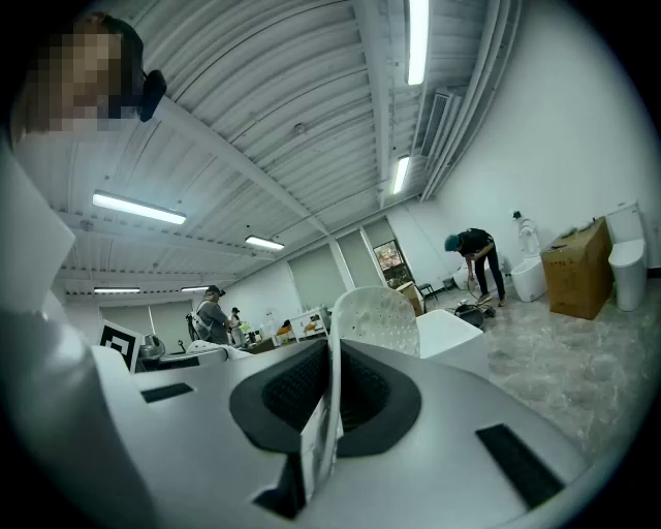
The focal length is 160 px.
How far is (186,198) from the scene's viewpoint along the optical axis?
1.64 meters

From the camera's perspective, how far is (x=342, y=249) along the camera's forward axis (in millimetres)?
4761

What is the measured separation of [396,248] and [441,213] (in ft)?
5.53

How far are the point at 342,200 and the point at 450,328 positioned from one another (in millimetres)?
2719

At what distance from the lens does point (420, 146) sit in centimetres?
222.3

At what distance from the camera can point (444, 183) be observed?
306.2cm

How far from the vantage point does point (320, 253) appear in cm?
479.6

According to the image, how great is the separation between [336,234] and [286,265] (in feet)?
6.20

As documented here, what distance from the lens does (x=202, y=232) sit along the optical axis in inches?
98.05

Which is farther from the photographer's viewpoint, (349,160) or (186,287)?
(186,287)

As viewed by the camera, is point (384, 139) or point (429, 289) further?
point (429, 289)

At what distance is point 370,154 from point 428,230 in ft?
9.29

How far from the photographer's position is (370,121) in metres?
1.58

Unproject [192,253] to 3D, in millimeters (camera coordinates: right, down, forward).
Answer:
(-3067, -215, 2920)

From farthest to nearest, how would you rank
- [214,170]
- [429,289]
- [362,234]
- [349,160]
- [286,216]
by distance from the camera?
[362,234], [429,289], [286,216], [349,160], [214,170]

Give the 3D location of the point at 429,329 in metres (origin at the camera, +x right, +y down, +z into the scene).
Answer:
(0.857, 0.553, 1.108)

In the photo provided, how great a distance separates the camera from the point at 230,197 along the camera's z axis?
2071 mm
